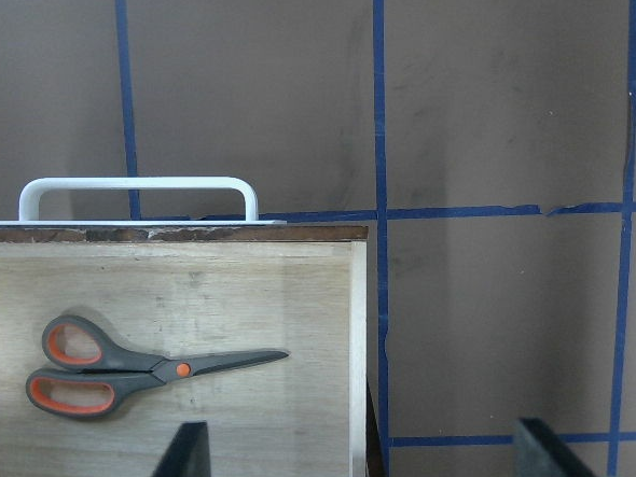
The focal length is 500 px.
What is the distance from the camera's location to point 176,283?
39.0cm

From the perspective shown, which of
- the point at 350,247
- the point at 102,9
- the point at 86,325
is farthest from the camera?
the point at 102,9

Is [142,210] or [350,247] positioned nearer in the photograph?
[350,247]

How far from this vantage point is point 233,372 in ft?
1.279

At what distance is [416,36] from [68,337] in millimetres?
402

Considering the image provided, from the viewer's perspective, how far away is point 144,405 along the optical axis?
0.393 metres

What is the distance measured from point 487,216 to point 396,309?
0.129 metres

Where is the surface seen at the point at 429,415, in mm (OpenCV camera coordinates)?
(116, 184, 516)

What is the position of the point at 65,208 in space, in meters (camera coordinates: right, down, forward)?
(-0.254, -0.030, 0.504)

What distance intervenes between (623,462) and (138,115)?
2.009 feet

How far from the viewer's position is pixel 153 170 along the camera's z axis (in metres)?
0.496

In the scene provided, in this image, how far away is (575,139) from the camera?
0.478 metres

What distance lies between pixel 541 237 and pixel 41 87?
51.2 cm

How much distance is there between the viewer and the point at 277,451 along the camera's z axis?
1.280 feet

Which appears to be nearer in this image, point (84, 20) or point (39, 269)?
point (39, 269)

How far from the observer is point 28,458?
0.398 m

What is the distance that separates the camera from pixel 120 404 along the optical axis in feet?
1.282

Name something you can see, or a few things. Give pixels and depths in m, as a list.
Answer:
- drawer [201,289]: 0.389 m
